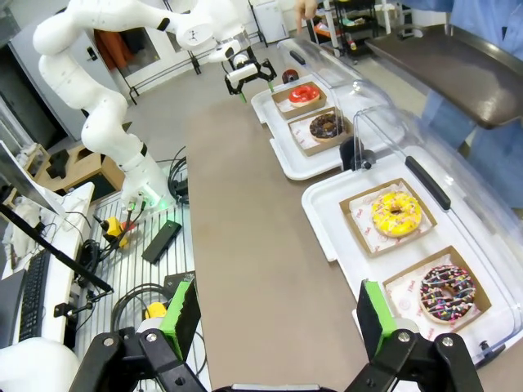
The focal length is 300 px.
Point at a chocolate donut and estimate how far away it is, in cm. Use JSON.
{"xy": [325, 126], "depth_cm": 73.0}
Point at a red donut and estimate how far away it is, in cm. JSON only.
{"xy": [302, 95], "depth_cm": 84.5}
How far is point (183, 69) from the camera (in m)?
3.825
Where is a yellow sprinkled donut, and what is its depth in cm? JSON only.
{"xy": [396, 211], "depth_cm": 50.6}
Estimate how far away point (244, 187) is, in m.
0.714
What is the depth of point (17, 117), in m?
3.468
